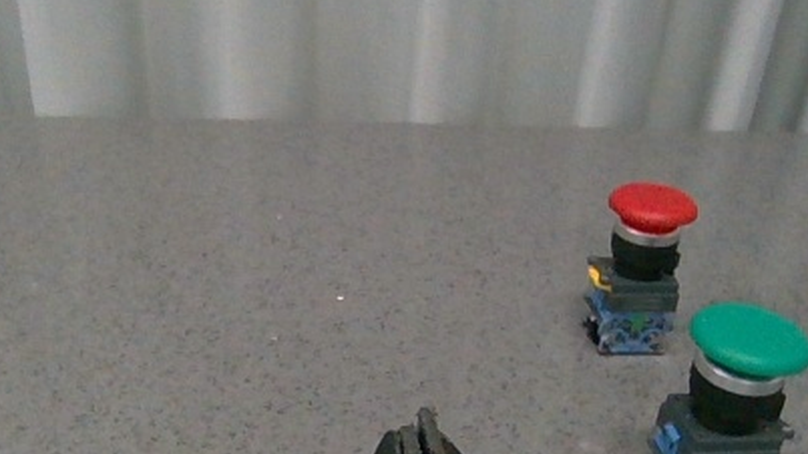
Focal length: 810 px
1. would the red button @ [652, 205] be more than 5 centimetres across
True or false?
false
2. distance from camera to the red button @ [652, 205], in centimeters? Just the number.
35.3
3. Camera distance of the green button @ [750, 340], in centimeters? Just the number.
26.0
